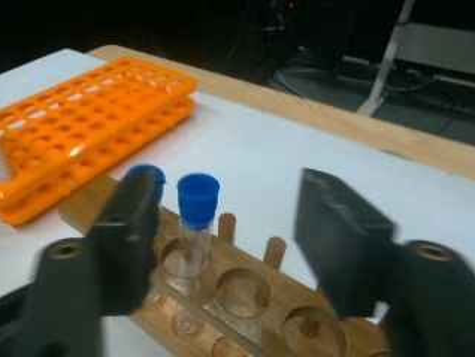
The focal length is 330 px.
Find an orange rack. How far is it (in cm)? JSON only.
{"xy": [69, 130], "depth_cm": 29.9}
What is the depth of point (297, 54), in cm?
206.8
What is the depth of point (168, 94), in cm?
34.5
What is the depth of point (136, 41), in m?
1.584
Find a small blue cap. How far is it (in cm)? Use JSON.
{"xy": [199, 185], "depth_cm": 12.7}
